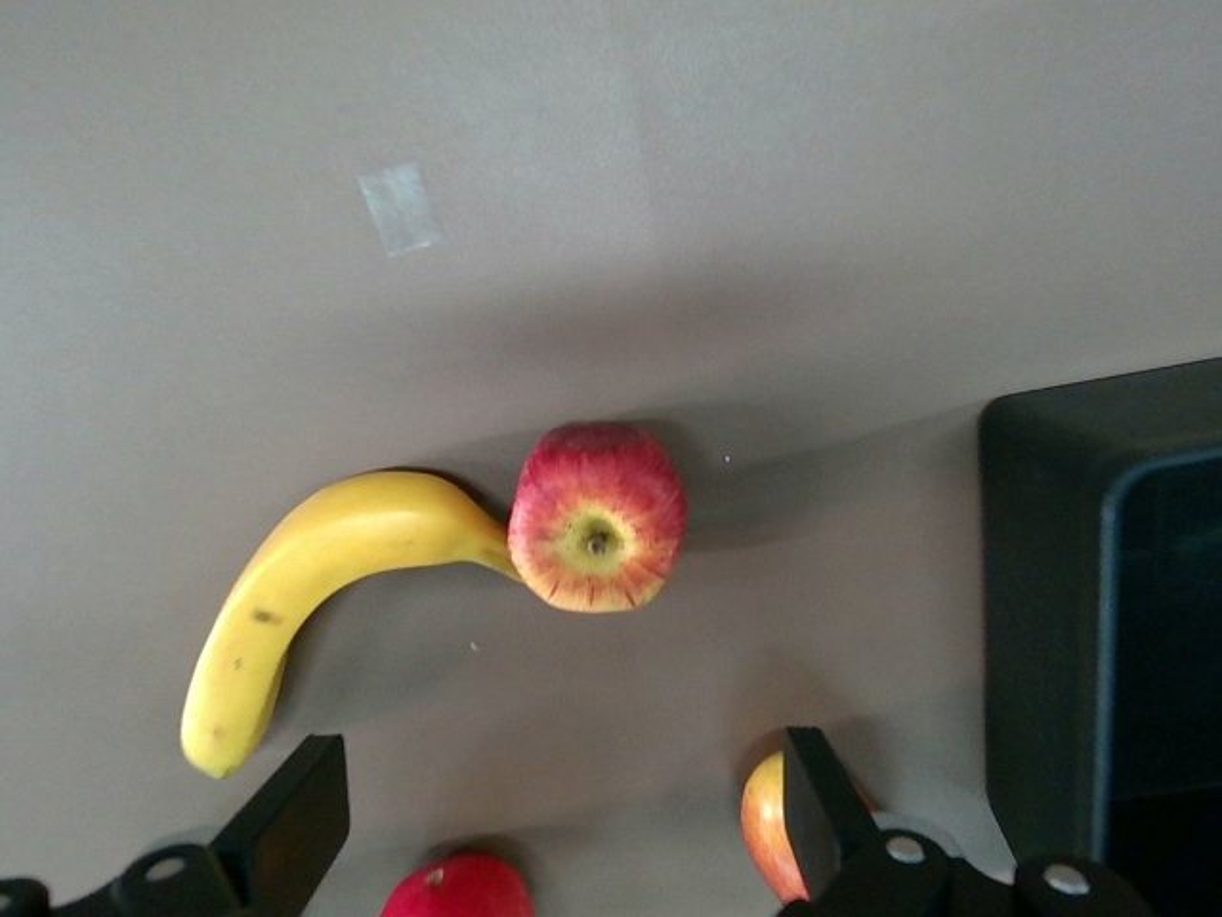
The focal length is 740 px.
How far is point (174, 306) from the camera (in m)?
0.291
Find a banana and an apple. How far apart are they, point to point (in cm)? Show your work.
Banana: pixel (379, 520), depth ≈ 28.4 cm
Apple: pixel (600, 501), depth ≈ 25.2 cm
Offset in the image plane ≈ 8.6 cm
Depth offset = 28.4 - 25.2 = 3.2 cm
Straight-line distance = √(offset in the image plane² + depth offset²) = √(8.6² + 3.2²) = 9.2 cm
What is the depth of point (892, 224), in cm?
28.1
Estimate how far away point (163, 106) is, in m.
0.267
